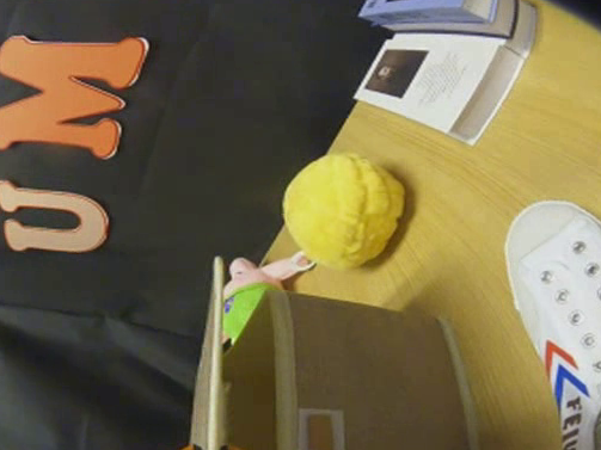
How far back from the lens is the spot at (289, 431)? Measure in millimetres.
184 mm
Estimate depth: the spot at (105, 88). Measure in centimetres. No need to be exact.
66 cm
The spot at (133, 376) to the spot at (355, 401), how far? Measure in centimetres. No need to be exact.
108 cm
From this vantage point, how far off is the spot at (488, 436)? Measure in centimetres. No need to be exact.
22 cm
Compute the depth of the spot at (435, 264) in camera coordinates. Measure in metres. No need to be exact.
0.36 m
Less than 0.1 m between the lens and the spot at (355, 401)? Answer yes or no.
No
